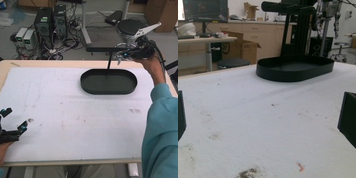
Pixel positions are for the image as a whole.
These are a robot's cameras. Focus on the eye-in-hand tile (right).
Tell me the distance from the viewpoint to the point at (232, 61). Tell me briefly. It's 56.0 inches away.
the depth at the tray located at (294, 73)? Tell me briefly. It's about 16.4 inches away.
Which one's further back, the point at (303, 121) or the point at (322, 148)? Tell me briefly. The farther one is the point at (303, 121).
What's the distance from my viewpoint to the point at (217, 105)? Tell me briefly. It's roughly 11.0 inches from the lens.
